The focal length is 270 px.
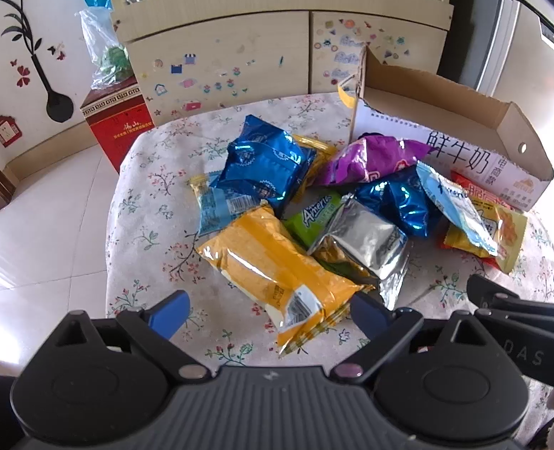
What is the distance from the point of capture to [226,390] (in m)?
0.052

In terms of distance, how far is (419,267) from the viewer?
21.9cm

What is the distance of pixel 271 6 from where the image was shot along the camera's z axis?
0.888 ft

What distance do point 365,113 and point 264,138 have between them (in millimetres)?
114

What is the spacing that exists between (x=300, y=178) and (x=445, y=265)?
16.7 centimetres

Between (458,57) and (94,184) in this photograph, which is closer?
(458,57)

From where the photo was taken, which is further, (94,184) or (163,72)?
(94,184)

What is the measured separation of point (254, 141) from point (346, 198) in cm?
9.5

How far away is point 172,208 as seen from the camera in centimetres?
26.6

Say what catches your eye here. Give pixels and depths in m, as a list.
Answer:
- purple foil packet [366,158]: 0.211 m
- red carton [120,123]: 0.528 m
- long orange-yellow plastic snack packet [273,272]: 0.175 m
- crumpled silver foil packet [363,241]: 0.194 m
- floral-cloth bench [149,191]: 0.287 m
- green packet [309,219]: 0.234 m

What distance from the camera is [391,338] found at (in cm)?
7.3

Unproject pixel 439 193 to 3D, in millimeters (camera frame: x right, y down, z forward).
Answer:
(131, -26, 184)

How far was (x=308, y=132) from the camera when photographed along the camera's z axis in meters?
0.332

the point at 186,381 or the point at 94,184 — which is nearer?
the point at 186,381

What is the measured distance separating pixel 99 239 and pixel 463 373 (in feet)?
2.506

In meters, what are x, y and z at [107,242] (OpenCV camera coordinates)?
(-0.208, 0.021, 0.278)

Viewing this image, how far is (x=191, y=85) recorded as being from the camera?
0.352m

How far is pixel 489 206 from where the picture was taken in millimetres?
201
